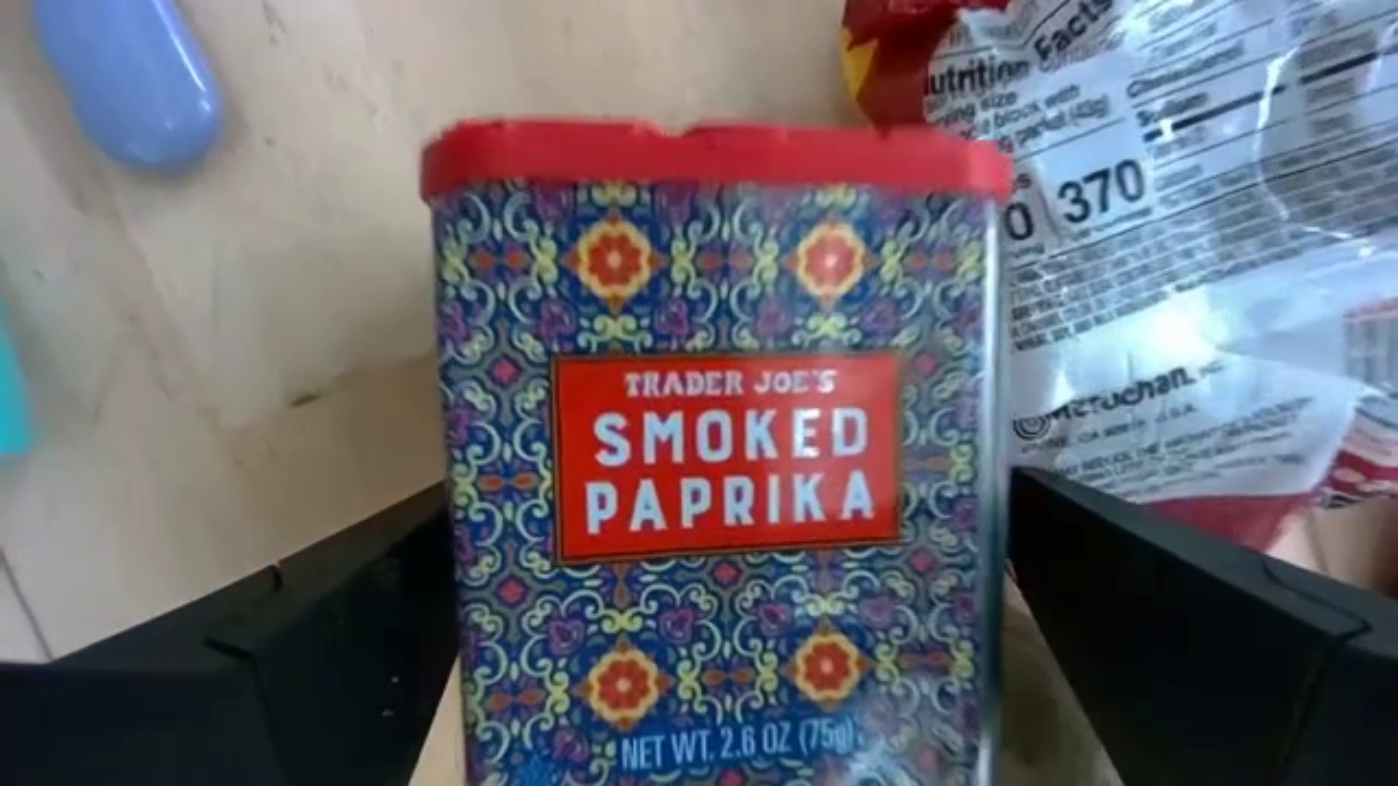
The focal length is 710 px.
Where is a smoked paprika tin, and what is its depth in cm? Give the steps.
Position in the image: (715, 284)
Edges: (448, 454), (997, 454)
Size in the image = 997 - 448 = 549 px
Real size: about 5.8 cm
Depth = focal length * real size / size in the image = 710 * 5.8 / 549 = 7.5 cm
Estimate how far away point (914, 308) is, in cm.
7.5
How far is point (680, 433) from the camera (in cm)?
7.4
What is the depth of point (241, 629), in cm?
6.1
